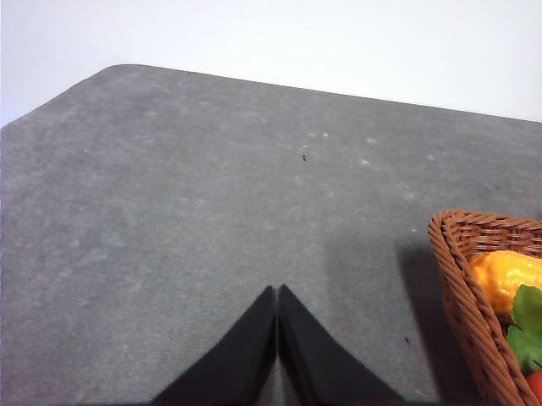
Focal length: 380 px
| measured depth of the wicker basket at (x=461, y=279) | 22 centimeters |
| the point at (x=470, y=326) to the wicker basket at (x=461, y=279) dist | 3 centimeters |
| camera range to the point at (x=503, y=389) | 17 centimeters |
